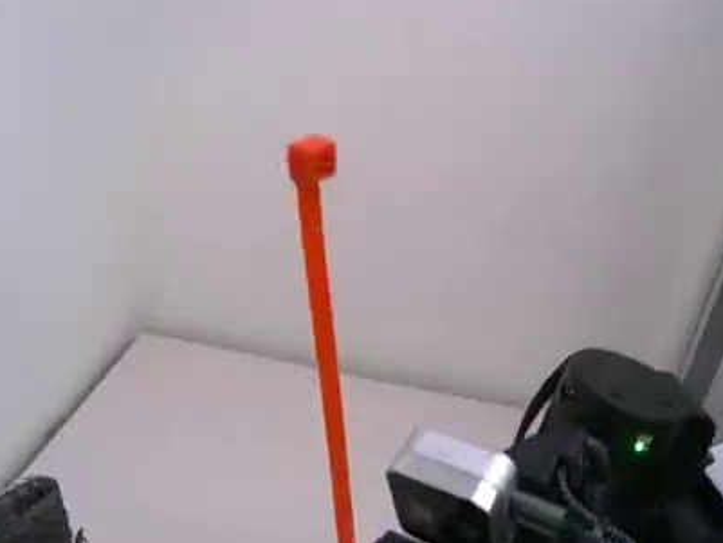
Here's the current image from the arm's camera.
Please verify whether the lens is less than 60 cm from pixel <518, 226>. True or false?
False
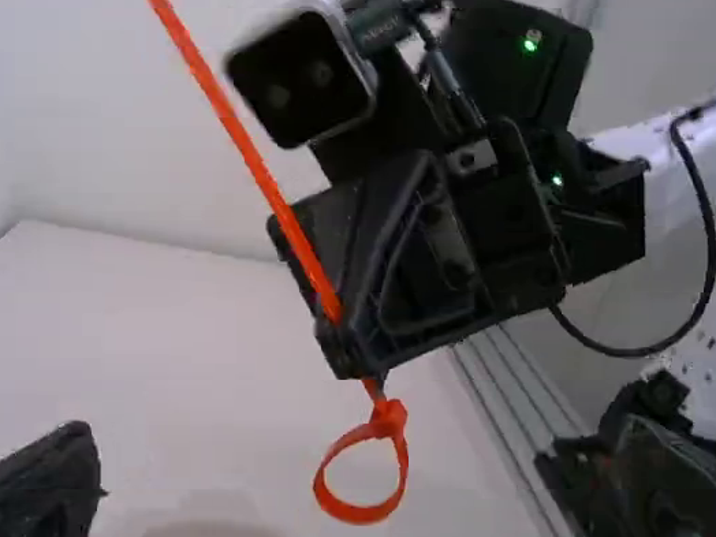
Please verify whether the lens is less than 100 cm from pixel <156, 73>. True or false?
True
